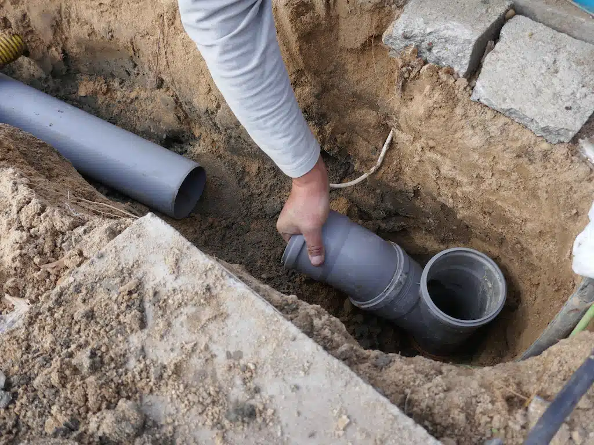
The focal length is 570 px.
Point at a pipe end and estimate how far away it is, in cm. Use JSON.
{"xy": [463, 287], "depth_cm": 90.1}
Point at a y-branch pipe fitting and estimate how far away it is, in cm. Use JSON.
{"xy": [406, 285], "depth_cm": 83.4}
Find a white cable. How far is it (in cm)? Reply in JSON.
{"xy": [372, 168], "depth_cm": 89.9}
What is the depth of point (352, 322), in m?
0.942
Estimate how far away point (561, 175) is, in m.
0.689
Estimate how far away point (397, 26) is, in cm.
73.5
